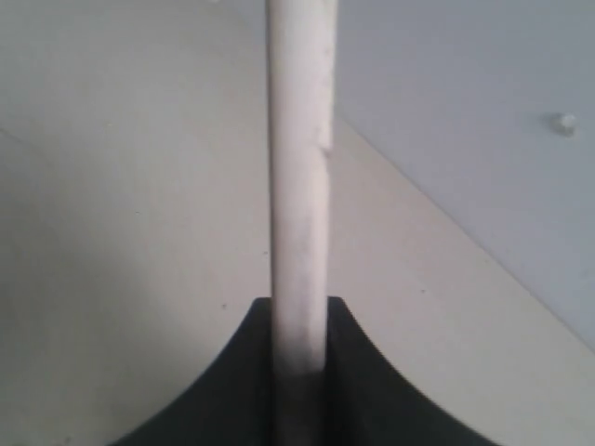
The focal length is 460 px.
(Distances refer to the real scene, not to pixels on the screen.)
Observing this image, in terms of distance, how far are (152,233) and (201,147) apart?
0.345ft

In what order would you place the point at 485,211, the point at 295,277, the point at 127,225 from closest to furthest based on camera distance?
the point at 295,277, the point at 127,225, the point at 485,211

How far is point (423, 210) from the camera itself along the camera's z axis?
0.41 m

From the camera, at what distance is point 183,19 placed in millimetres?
534

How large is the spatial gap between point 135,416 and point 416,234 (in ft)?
0.85

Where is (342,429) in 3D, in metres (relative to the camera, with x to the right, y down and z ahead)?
(0.008, 0.038, 0.078)

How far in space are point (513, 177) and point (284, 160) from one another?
0.38 meters

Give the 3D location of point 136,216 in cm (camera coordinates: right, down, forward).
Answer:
(-9.4, 0.6, 26.9)

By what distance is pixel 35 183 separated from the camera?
0.850ft

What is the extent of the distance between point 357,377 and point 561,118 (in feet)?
1.20

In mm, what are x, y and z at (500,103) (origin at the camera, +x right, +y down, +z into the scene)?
(179, -90, 405)

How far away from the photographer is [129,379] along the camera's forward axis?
19.6cm

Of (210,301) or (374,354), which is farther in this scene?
(210,301)

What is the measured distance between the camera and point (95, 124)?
321 millimetres

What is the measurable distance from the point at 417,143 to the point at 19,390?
0.40 meters

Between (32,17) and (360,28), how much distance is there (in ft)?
1.05

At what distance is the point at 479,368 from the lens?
0.937 ft

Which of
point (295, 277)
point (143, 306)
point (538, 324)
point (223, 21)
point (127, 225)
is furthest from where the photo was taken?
point (223, 21)

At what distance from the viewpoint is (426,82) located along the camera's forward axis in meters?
0.46

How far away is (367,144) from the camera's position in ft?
1.55

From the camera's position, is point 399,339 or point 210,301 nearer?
point 210,301

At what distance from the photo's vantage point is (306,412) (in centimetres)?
8.9
